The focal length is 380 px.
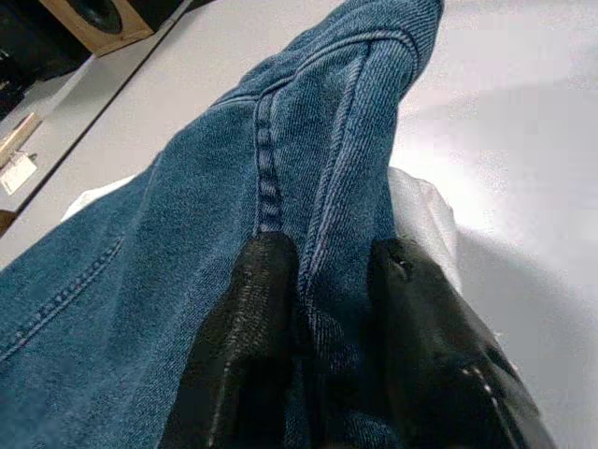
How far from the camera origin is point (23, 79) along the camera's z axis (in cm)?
95.2

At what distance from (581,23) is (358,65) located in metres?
0.180

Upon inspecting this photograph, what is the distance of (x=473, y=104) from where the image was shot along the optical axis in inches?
7.89

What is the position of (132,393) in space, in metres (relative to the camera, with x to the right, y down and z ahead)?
(-0.049, 0.048, 0.109)

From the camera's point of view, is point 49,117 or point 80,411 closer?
point 80,411

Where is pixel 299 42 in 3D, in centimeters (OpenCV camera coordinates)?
(-0.1, -5.9, 12.4)

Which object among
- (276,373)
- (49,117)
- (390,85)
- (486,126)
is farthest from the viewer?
(49,117)

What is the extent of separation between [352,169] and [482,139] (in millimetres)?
132

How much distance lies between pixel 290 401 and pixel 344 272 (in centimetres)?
2.8

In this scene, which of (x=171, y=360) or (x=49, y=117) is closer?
(x=171, y=360)

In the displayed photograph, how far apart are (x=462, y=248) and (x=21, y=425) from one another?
177 mm

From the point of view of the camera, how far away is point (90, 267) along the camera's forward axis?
0.514ft

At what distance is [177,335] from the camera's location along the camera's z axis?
0.353ft

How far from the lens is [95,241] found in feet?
0.539

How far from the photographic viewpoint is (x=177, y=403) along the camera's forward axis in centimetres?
5.8

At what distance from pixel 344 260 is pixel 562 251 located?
0.106m

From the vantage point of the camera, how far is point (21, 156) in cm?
64.7

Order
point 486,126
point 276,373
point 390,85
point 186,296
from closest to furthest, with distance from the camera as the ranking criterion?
point 276,373 → point 390,85 → point 186,296 → point 486,126

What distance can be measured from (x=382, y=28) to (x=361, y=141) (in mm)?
28

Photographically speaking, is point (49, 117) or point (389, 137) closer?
point (389, 137)

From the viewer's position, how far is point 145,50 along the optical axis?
0.638m

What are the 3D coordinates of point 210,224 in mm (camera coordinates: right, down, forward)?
(-29, 0, 123)

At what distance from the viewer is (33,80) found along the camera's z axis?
0.964 m
